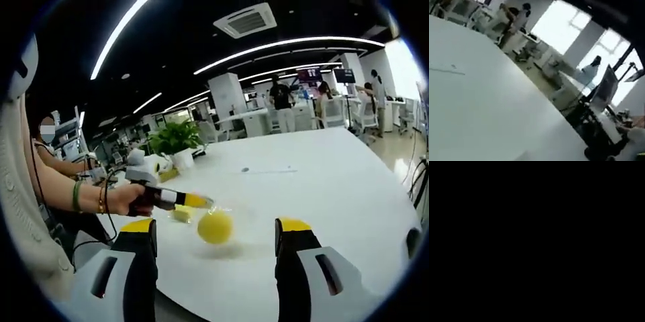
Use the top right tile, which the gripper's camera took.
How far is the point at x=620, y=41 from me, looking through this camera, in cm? 447.1
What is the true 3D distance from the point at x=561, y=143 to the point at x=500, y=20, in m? 2.736
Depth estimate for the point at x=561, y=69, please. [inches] 198.1
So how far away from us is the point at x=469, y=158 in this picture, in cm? 23.5
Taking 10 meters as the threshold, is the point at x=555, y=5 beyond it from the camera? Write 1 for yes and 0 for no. 0
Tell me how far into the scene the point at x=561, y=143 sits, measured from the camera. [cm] 51.8
